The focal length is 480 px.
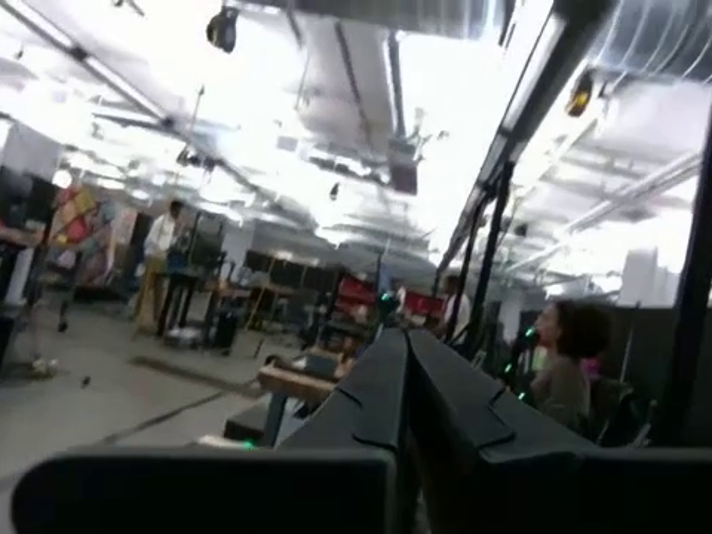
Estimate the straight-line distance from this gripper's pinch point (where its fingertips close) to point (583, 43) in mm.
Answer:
2190

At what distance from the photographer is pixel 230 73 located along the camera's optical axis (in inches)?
179.91

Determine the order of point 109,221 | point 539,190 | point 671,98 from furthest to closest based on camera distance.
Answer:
point 109,221
point 539,190
point 671,98

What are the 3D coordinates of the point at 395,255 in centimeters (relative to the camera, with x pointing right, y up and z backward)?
(49.9, 13.9, -608.5)

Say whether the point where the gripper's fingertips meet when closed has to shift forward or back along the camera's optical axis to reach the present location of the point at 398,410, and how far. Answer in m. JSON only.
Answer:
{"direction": "back", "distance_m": 0.040}

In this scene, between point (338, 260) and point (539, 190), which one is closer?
point (539, 190)

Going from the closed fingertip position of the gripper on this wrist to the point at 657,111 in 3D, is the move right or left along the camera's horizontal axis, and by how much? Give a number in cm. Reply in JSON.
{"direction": "right", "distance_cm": 222.6}

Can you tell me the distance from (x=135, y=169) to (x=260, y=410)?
471.4cm

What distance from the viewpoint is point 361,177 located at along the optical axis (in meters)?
6.030

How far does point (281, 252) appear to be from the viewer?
20.236 feet

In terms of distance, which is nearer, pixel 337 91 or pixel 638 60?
pixel 638 60

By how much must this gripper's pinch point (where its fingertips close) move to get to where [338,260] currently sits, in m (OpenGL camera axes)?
(-0.227, 0.103, -6.013)

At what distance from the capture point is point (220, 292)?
611.9 cm

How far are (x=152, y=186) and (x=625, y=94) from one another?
5.270 meters

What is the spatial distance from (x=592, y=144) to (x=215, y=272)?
14.744 ft

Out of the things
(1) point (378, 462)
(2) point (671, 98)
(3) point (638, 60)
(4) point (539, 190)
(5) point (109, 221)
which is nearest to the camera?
(1) point (378, 462)

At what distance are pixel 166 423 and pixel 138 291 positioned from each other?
3.182 meters

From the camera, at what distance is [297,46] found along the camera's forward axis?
3959 millimetres

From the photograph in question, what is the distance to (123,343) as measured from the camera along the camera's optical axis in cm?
548.8

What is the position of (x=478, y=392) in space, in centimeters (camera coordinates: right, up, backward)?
(1.9, -1.9, -7.3)

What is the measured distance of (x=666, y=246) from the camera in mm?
4615

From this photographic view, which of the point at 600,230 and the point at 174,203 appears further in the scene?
the point at 174,203

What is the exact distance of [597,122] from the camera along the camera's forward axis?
3824 millimetres

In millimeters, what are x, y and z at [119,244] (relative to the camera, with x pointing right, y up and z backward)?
(-3020, 292, -6176)

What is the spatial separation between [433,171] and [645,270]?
2443 mm

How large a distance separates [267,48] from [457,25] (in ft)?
7.163

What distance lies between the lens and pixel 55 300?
5.769 m
